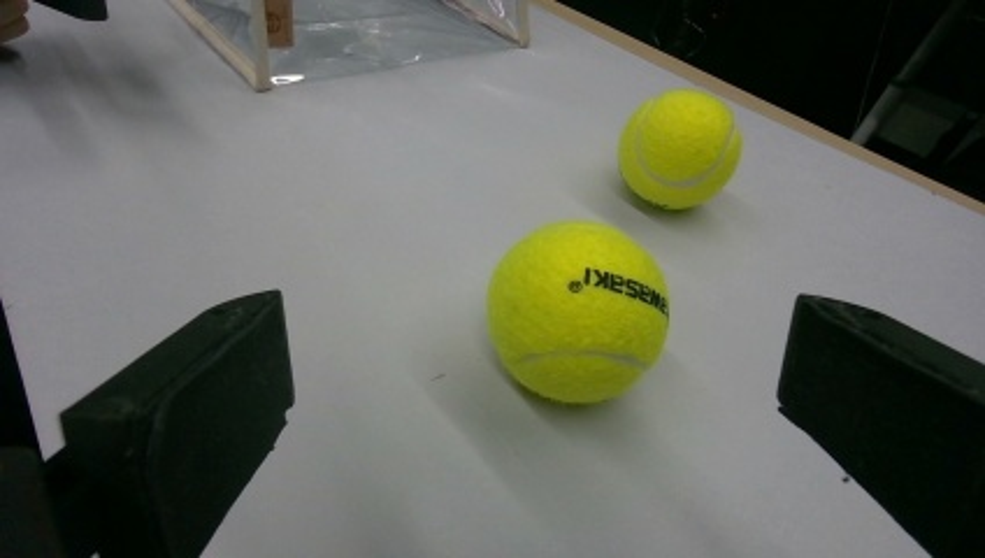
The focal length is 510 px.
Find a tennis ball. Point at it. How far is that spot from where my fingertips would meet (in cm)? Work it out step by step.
Where the fingertips would meet: at (531, 308), depth ~ 11.2 cm
Tennis ball: at (577, 301), depth ~ 16.0 cm
Ahead = object depth - fingertip depth = 16.0 - 11.2 = 4.8 cm
Right of the fingertips ~ 1.8 cm
Down from the fingertips ~ 0.1 cm
Distance = sqrt(ahead**2 + right**2 + down**2) = sqrt(4.8**2 + 1.8**2 + 0.1**2) = 5.1 cm
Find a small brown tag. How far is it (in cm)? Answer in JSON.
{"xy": [275, 40], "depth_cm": 33.0}
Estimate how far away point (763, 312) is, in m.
0.25
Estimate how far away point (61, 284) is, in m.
0.21
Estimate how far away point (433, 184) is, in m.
0.29
